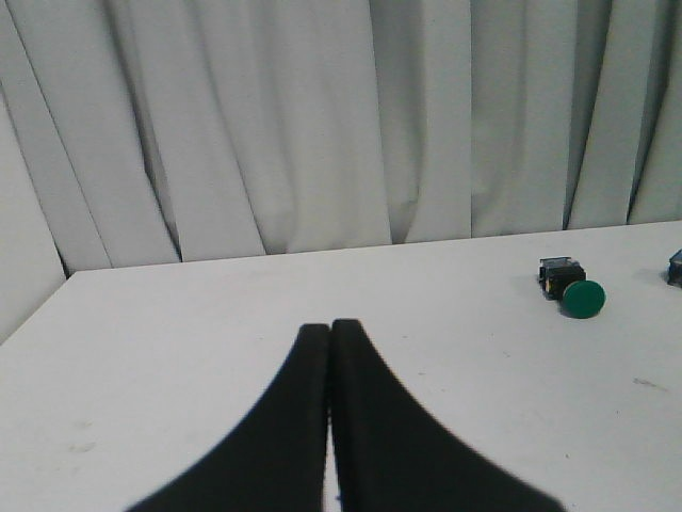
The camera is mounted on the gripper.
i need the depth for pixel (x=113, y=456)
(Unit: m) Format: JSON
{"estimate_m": 0.395}
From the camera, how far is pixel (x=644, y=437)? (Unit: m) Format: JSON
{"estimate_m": 0.364}
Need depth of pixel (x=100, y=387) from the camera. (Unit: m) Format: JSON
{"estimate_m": 0.474}
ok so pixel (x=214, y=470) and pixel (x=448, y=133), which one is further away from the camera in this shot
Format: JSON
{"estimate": "pixel (x=448, y=133)"}
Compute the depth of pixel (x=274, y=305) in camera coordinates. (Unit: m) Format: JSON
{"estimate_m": 0.577}
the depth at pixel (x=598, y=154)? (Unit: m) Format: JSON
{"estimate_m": 0.630}
